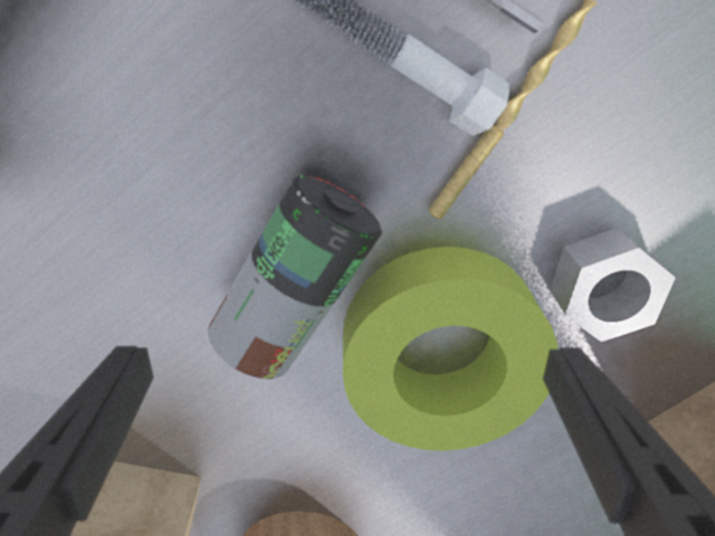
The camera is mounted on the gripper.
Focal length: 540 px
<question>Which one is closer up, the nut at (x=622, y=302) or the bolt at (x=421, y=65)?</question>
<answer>bolt</answer>
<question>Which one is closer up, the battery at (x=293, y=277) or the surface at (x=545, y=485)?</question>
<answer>battery at (x=293, y=277)</answer>
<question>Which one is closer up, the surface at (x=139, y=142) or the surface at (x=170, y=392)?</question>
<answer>surface at (x=139, y=142)</answer>
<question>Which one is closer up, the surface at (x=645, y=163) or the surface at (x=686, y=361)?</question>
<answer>surface at (x=645, y=163)</answer>
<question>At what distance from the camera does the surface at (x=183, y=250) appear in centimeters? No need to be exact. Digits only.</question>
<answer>15</answer>
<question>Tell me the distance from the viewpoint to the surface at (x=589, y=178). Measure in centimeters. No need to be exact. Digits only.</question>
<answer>15</answer>
